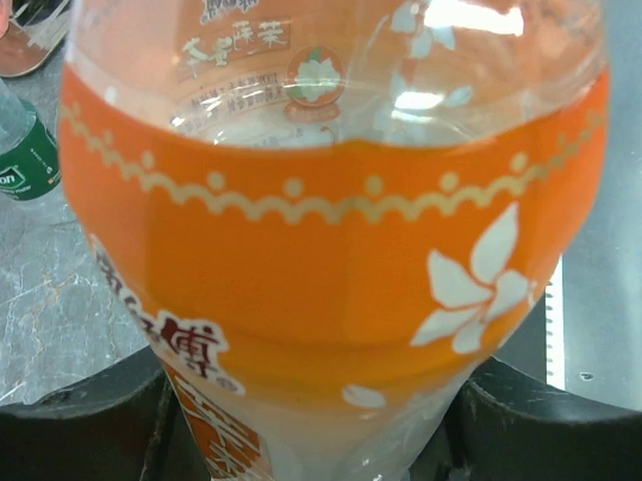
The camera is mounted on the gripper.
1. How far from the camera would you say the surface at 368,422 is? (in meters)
0.068 meters.
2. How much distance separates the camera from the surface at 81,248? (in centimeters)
42.4 centimeters.
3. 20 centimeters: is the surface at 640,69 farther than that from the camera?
Yes.
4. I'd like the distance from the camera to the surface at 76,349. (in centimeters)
38.5 centimeters.
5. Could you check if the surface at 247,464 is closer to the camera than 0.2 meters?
Yes.
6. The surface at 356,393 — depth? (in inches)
2.4 inches.
